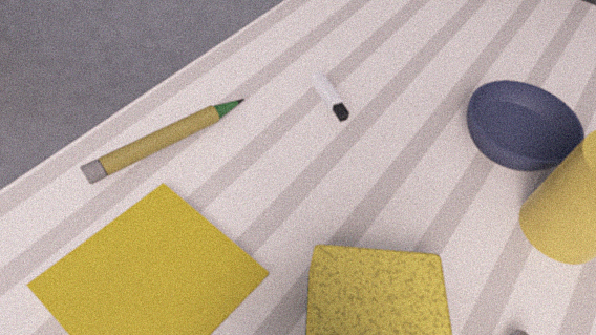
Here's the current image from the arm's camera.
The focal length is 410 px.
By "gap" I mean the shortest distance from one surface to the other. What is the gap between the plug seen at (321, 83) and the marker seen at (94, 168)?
about 6 cm
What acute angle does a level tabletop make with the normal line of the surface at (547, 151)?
about 90 degrees
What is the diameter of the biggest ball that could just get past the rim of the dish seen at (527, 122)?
about 8 cm
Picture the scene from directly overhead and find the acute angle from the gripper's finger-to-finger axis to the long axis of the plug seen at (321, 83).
about 64 degrees
